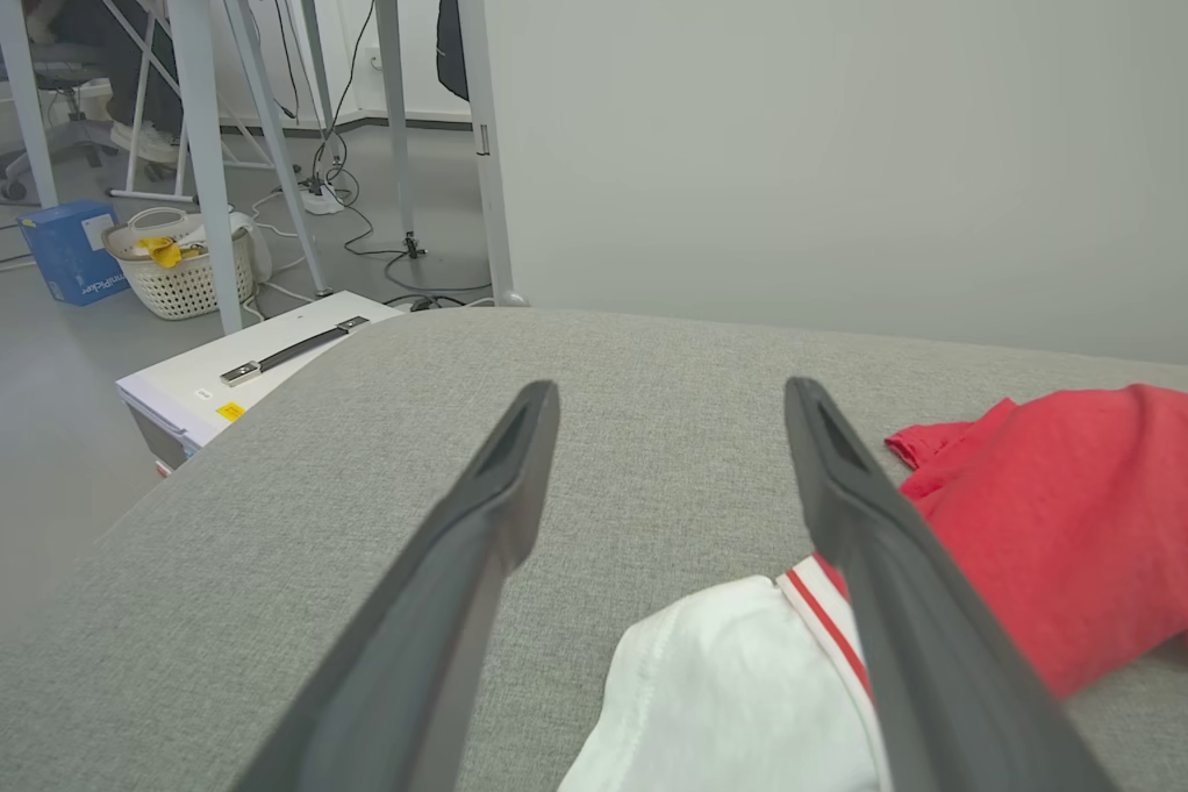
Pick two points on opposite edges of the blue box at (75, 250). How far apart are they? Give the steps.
True size ≈ 19.5 cm
Opposite edges: (63, 205), (89, 303)
Apparent size = √((89 − 63)² + (303 − 205)²) = 101 px
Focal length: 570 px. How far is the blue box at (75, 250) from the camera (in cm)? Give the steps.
Depth = focal length × true size / apparent size = 570 × 19.5 / 101 = 110.0 cm
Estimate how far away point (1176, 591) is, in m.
0.19
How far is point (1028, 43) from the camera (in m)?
0.48
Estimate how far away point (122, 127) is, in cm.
164.9
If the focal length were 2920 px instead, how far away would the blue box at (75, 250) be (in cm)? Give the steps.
Depth = focal length × true size / apparent size = 2920 × 19.5 / 101 = 563.8 cm
